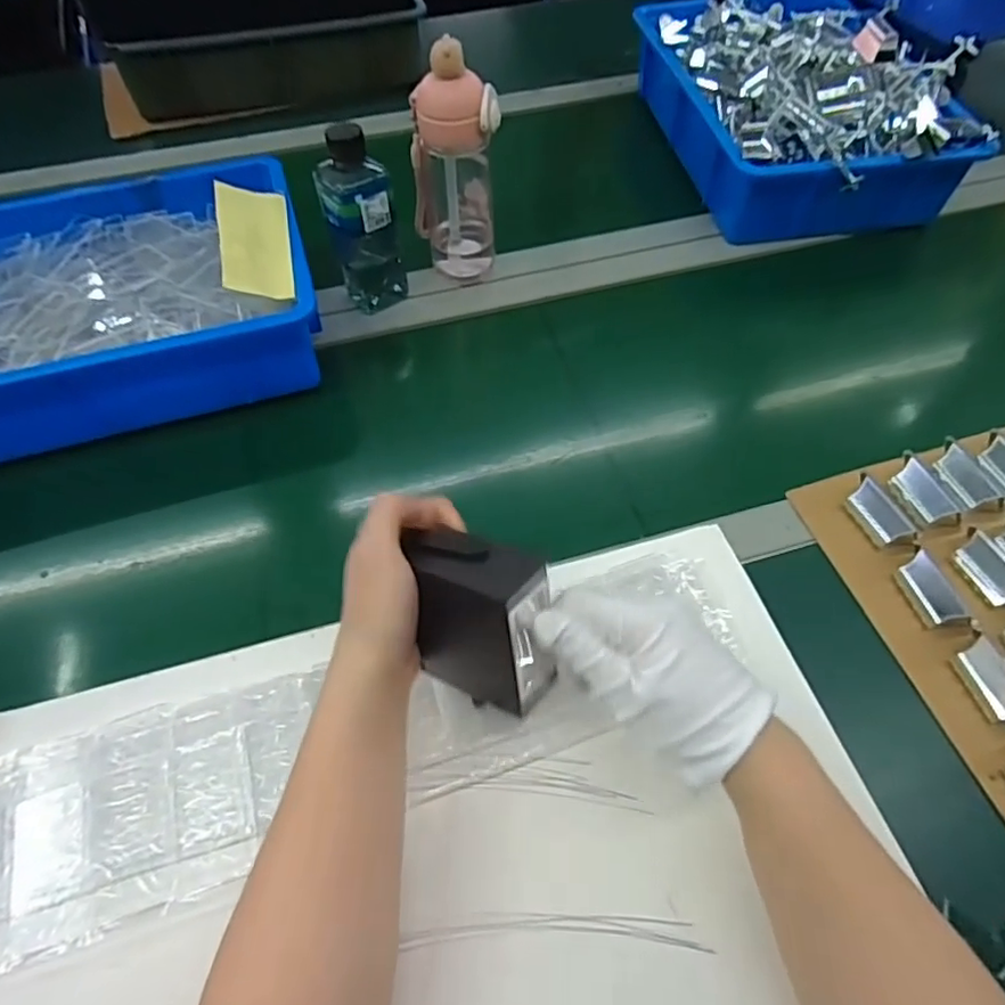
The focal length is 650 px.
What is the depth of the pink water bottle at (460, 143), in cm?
61.9
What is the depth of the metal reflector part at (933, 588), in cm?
45.5
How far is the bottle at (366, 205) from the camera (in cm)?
61.5
